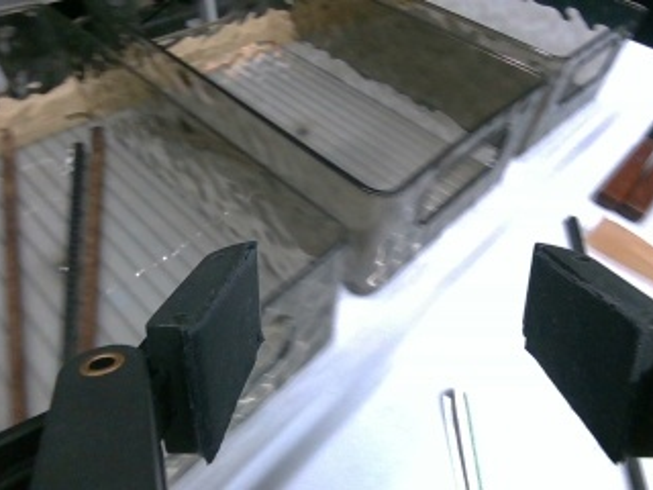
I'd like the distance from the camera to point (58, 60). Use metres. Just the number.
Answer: 0.294
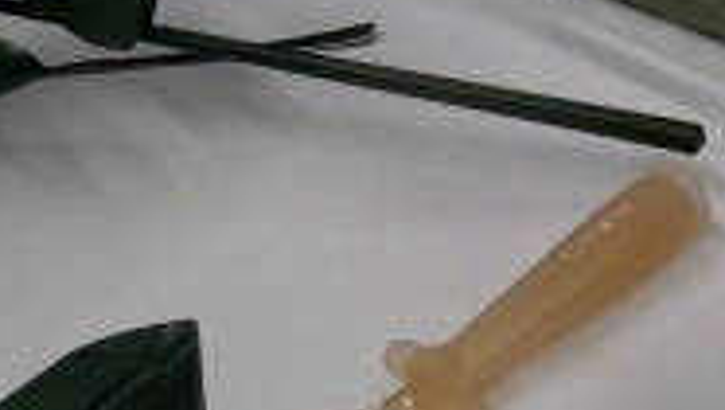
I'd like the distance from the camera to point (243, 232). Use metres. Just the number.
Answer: 0.242
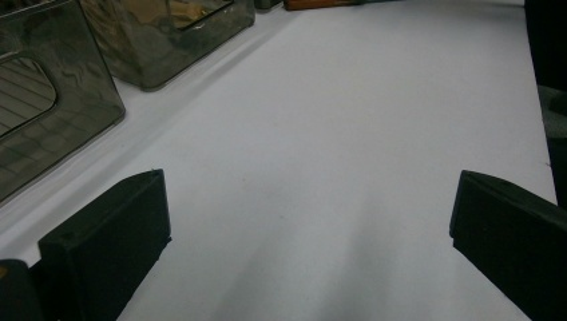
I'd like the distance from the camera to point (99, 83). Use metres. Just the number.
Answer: 0.168
